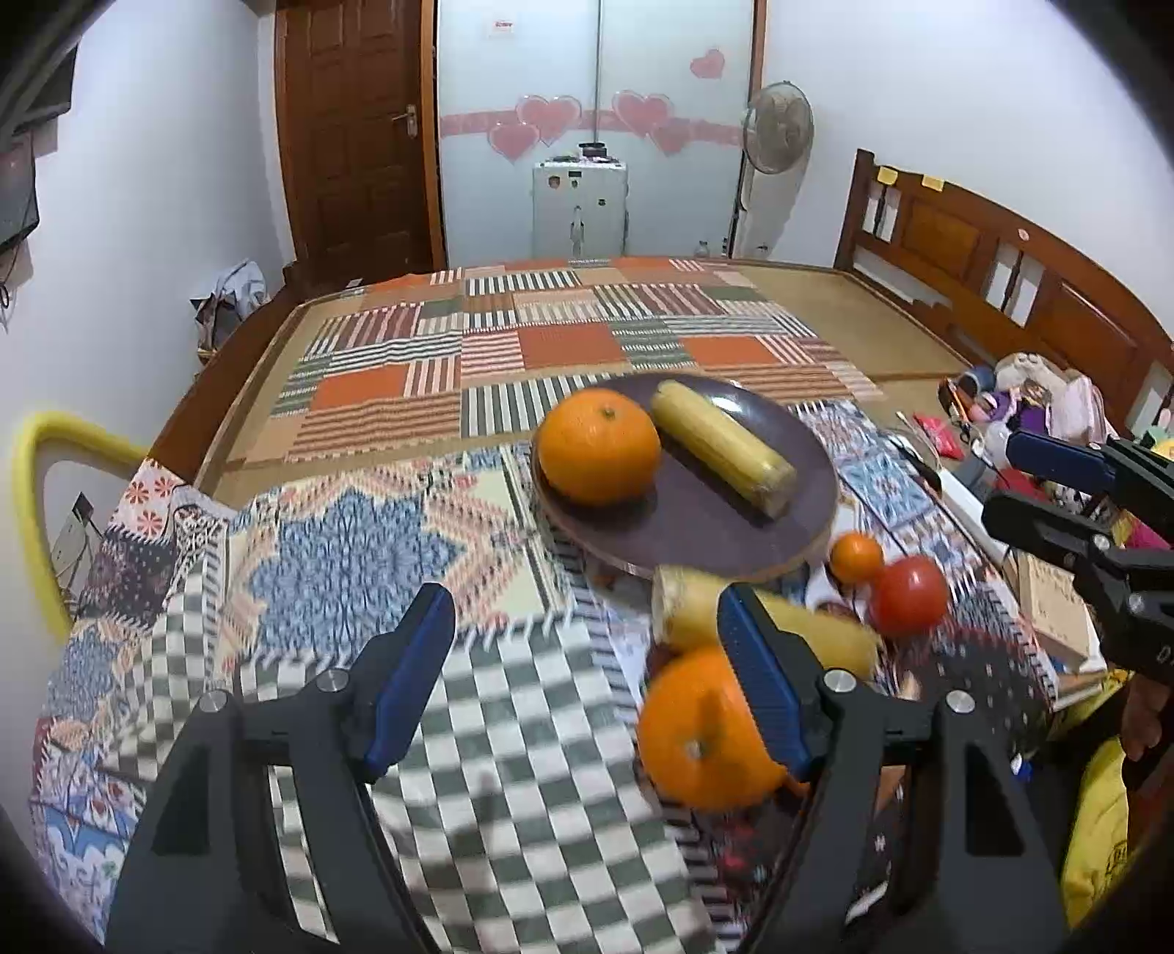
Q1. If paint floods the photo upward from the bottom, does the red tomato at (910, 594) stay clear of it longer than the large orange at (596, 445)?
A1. no

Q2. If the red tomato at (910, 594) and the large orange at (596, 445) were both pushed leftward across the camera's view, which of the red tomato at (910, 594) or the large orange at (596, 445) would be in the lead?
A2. the large orange

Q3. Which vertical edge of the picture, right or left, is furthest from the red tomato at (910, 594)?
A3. left

